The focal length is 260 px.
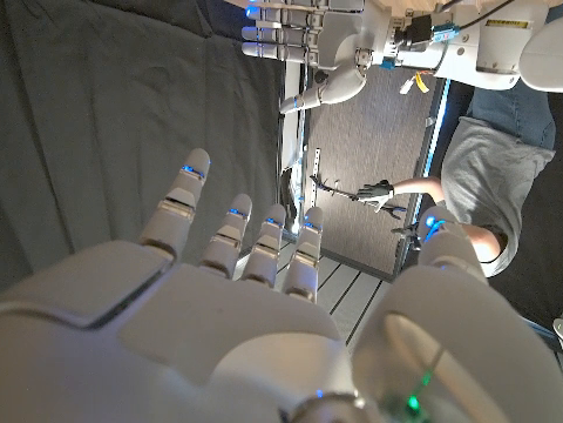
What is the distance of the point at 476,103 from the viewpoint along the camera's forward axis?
1.012 m

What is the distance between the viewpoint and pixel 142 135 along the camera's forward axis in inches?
29.47

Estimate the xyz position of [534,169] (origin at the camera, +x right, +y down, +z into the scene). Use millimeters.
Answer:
(973, -148, 923)

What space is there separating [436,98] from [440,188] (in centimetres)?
44.7

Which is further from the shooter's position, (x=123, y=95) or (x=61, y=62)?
(x=123, y=95)

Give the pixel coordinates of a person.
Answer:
[485,176]

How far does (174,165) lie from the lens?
84.3 cm

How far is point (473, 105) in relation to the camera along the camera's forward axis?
104.0cm

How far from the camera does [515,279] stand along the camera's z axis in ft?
5.113

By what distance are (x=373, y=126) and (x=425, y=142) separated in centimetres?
33.2

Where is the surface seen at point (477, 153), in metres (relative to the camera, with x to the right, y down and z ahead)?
(0.825, -0.225, 1.027)

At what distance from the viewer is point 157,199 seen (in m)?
0.836

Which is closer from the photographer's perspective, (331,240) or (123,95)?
(123,95)

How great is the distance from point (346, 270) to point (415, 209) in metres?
0.715

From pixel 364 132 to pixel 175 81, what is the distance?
4.051 feet

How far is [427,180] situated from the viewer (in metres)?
1.341

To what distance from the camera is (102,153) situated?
69.3 cm

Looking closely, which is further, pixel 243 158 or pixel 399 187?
pixel 399 187
